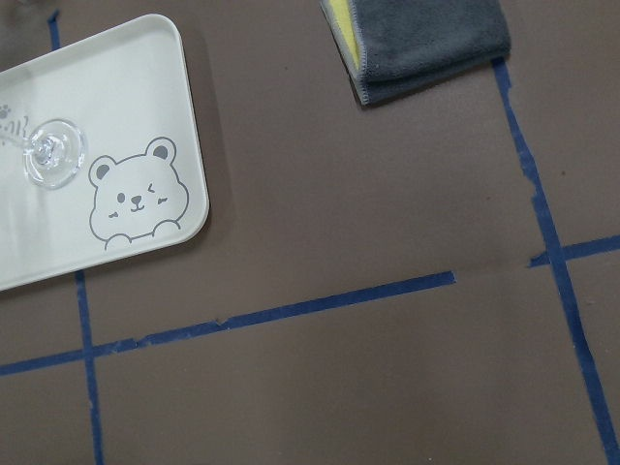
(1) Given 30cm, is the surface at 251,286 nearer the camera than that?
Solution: No.
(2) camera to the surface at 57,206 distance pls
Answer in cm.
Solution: Roughly 43.1cm.
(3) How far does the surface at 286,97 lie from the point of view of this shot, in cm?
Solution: The surface at 286,97 sits about 39.1cm away.
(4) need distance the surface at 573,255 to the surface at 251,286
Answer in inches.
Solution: About 9.6in, straight-line.
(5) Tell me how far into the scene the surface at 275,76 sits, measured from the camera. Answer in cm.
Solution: 39.6cm, roughly.
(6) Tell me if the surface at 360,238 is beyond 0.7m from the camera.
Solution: No.
